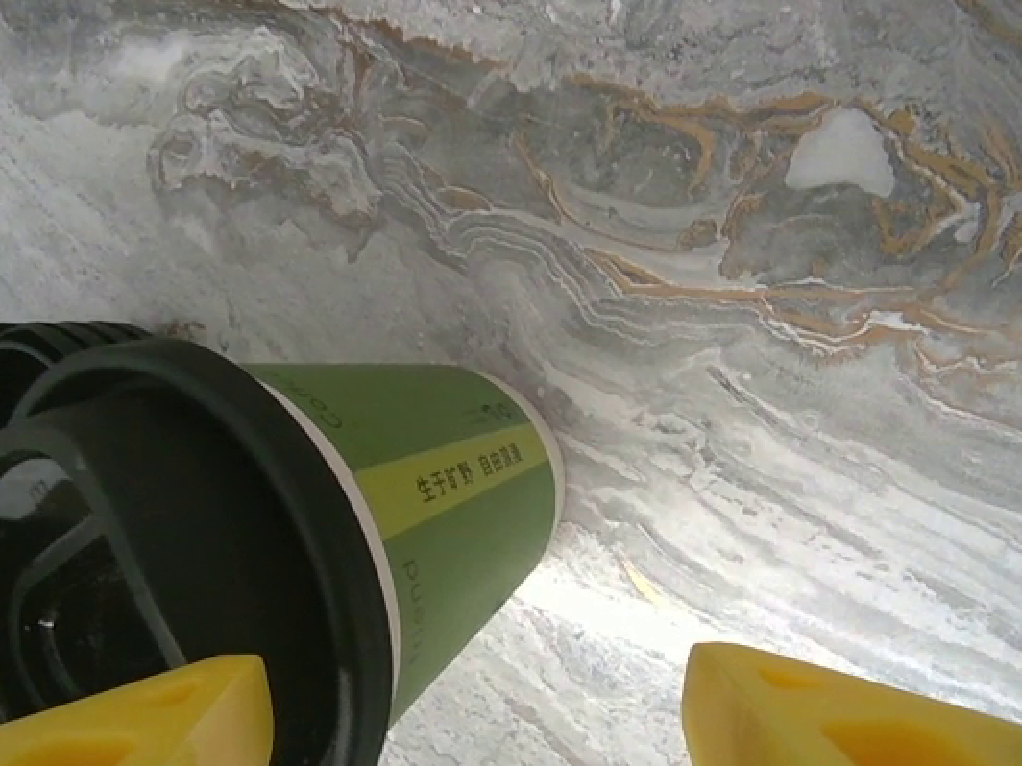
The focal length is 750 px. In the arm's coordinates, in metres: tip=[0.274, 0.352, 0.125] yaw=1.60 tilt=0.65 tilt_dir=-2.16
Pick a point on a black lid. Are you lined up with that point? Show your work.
Black lid: pixel (150, 523)
Going straight down, the gripper lands at: (702, 508)
Offset right in the image ≈ -0.038 m
Offset up in the image ≈ 0.019 m
Image right, in the arm's axes = (cos(yaw), sin(yaw)) = (cos(1.60), sin(1.60)) = (-0.029, 1.000)
Image up, in the arm's axes = (-sin(yaw), cos(yaw)) = (-1.000, -0.029)
Move = offset right * image right + offset up * image up = -0.038 * (-0.029, 1.000) + 0.019 * (-1.000, -0.029) = (-0.018, -0.039) m
Goal = tip + move = (0.274, 0.352) + (-0.018, -0.039) = (0.256, 0.313) m
Distance to move = sqrt((-0.018)^2 + (-0.039)^2) = 0.043 m
Lined up (within 0.02 m)? 0.043 >= 0.02, so no
